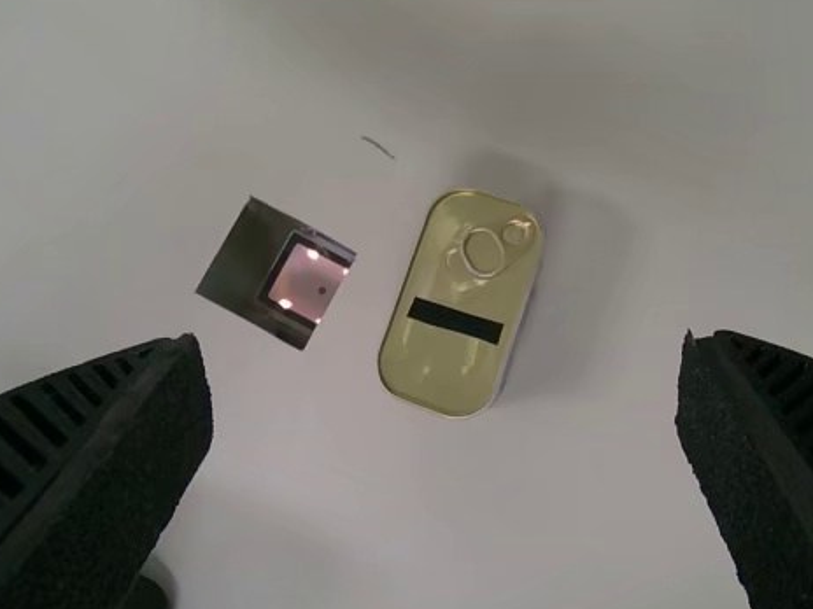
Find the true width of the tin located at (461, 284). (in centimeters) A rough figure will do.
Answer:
6 cm
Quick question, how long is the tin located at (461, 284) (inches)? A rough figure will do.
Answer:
4 in
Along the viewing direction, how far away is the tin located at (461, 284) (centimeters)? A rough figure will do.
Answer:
30 cm
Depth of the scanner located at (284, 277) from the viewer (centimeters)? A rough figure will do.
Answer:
36 cm
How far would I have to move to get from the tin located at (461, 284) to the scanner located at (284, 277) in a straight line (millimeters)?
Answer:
115 mm
